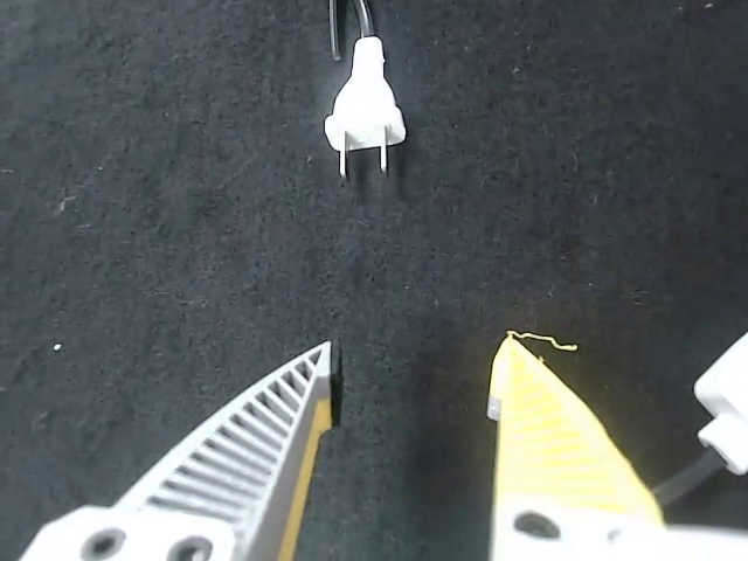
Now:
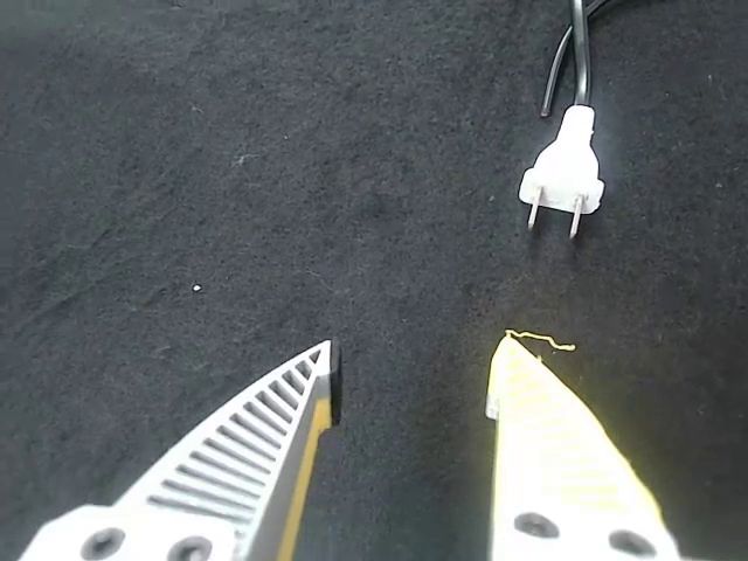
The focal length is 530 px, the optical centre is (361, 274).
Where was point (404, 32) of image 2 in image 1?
[184, 22]
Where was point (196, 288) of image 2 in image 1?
[57, 347]
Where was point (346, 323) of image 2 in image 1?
[207, 329]
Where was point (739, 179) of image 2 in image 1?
[534, 56]
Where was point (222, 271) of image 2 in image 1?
[76, 322]
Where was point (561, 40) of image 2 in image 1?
out of view
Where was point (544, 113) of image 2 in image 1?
[336, 57]
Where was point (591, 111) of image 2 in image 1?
[378, 40]
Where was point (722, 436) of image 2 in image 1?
[579, 310]
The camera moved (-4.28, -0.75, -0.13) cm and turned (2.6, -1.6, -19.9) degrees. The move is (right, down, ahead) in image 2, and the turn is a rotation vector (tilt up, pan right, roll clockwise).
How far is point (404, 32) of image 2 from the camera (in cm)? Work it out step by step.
In image 1: (184, 22)
Lens distortion: small
Corrected for the turn = (184, 22) rotated by (-2.6, 1.6, 19.9) degrees = (293, 11)
Shift in x = 293 − 404 = -111 px
Pixels from centre = 293 − 361 = -68 px
Depth = (focal length × move right − pixels from centre × move ahead) ÷ shift = (530 × (-4.28) − (-68) × (-0.13)) ÷ (-111) = (-2268.4 − 8.84) ÷ (-111) = -2277.24 ÷ (-111) = 20.5 cm
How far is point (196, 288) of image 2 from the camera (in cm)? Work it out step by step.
In image 1: (57, 347)
Lens distortion: small
Corrected for the turn = (57, 347) rotated by (-2.6, 1.6, 19.9) degrees = (65, 266)
Shift in x = 65 − 196 = -131 px
Pixels from centre = 65 − 361 = -296 px
Depth = (focal length × move right − pixels from centre × move ahead) ÷ shift = (530 × (-4.28) − (-296) × (-0.13)) ÷ (-131) = (-2268.4 − 38.48) ÷ (-131) = -2306.88 ÷ (-131) = 17.6 cm
